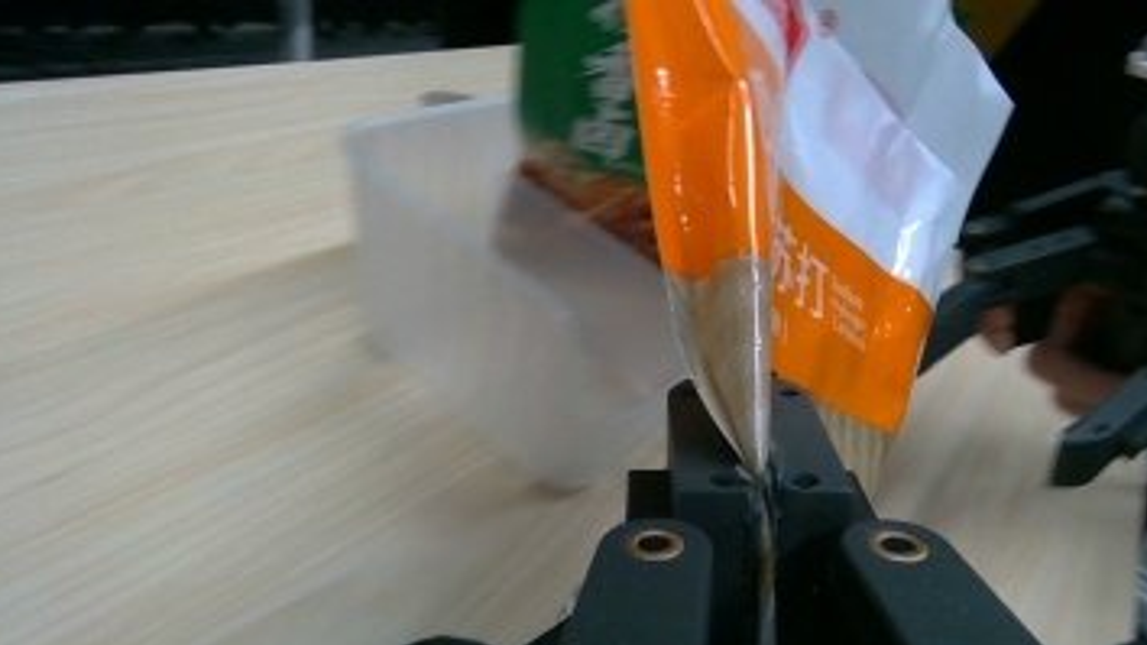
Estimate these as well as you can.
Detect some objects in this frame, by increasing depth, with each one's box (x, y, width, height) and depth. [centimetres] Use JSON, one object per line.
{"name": "white plastic bin", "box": [347, 97, 337, 389], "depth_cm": 22.1}
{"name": "green snack package", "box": [518, 0, 140, 259], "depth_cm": 27.1}

